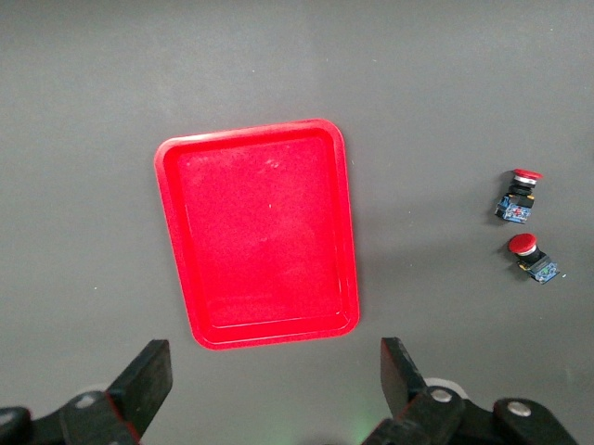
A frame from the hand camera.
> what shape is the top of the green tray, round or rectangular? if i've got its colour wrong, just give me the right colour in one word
red
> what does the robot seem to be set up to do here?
probably put the small parts in the tray
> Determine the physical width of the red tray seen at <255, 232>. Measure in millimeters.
270
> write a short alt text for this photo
a robot gripper hovers over a grey surface with a red tray and two small red-topped parts.
